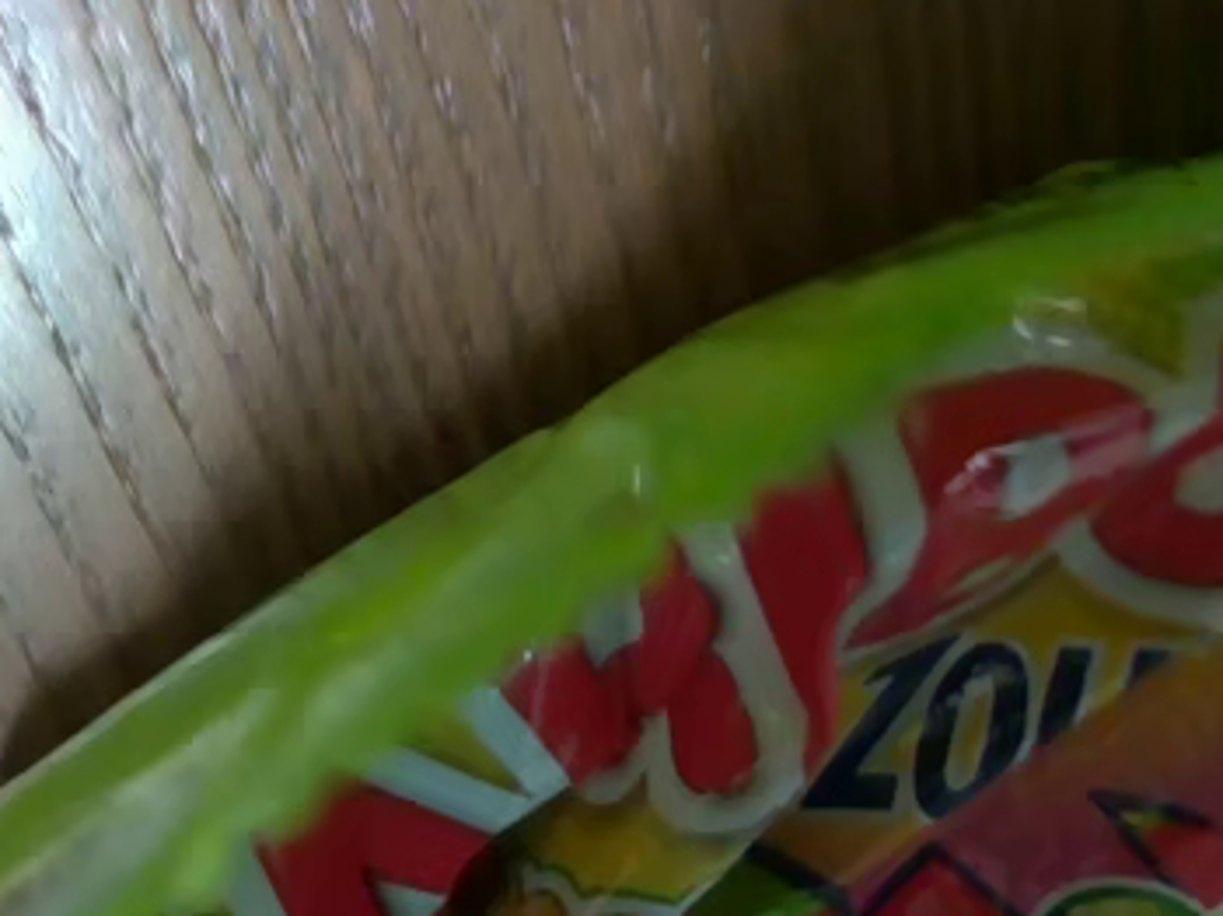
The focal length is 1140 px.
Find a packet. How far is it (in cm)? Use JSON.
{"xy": [1029, 438], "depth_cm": 7.0}
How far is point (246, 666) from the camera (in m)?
0.073
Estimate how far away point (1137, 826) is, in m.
0.092
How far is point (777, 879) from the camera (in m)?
0.089
